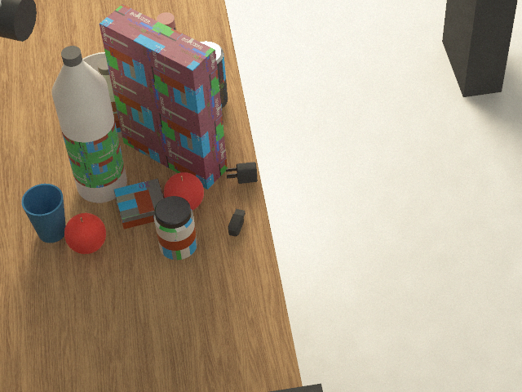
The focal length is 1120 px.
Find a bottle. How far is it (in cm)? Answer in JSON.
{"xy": [88, 128], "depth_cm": 178.1}
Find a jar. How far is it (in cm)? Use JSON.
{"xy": [175, 228], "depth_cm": 177.2}
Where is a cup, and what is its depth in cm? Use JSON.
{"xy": [46, 211], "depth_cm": 188.2}
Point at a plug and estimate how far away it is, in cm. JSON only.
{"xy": [236, 222], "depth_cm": 185.9}
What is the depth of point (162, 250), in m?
1.829
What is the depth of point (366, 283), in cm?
283.2
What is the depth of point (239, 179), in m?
1.922
